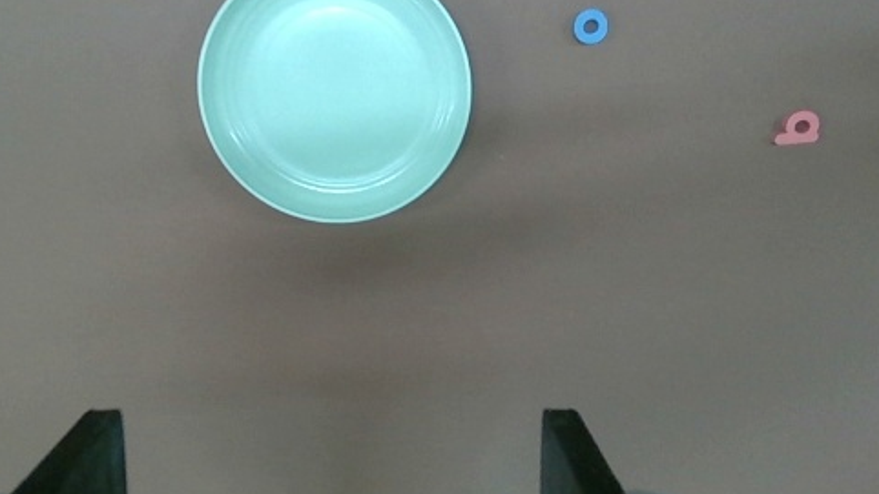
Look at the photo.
the green plate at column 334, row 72 lateral side relative to the gripper = left
remaining end effector advance to the green plate = 15 in
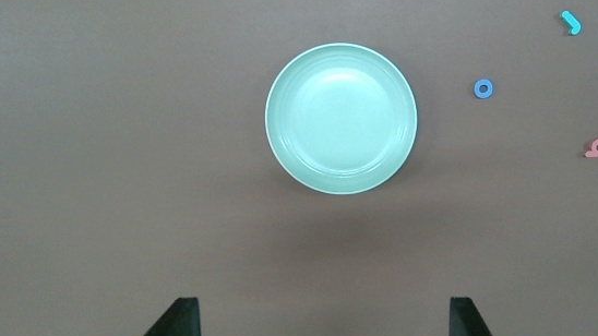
remaining end effector advance to the green plate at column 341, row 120 = 16 in
